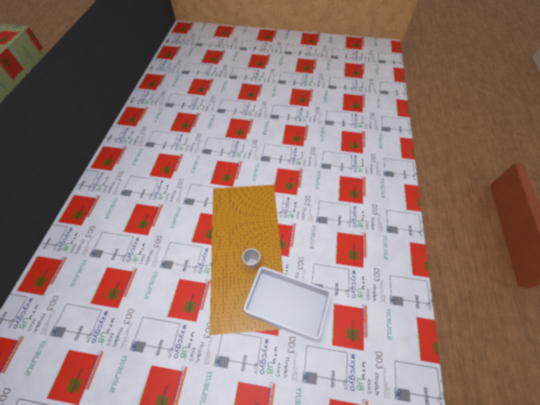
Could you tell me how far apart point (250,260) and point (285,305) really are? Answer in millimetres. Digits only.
158
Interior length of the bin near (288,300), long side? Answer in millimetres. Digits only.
185
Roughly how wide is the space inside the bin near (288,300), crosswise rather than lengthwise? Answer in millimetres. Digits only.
113
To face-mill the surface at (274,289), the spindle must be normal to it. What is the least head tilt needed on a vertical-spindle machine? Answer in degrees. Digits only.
0
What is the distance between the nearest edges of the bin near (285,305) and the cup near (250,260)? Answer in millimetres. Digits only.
13
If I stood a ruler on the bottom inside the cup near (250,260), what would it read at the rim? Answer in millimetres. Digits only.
54
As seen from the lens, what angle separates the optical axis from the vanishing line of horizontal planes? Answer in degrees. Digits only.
59
